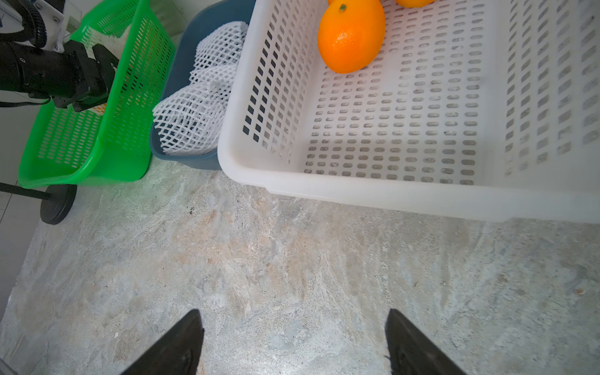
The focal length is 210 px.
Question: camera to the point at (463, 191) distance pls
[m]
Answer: About 0.117m.

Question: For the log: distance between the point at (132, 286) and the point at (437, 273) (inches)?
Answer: About 17.1in.

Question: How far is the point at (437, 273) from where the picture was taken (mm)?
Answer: About 196mm.

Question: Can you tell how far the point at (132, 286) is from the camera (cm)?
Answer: About 35.0cm.

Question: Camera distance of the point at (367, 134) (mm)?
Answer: About 252mm.

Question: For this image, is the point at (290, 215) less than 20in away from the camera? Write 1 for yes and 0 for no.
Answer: 1

